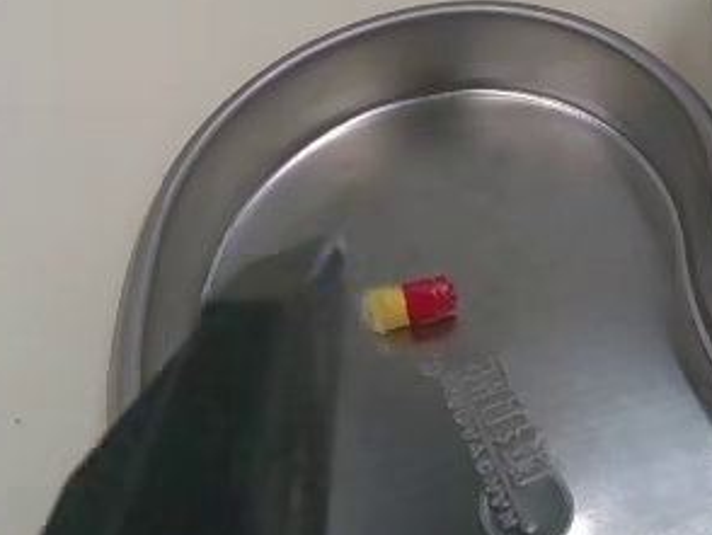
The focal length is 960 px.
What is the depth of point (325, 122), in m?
0.20
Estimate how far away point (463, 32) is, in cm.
20.5
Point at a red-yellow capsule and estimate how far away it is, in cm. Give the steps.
Location: (415, 303)
Opposite edges: (363, 313), (456, 295)
Apparent size = √((456 − 363)² + (313 − 295)²) = 95 px
Physical size ≈ 1.8 cm
Distance = focal length × physical size ÷ apparent size = 960 × 1.8 ÷ 95 = 18.2 cm
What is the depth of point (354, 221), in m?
0.19
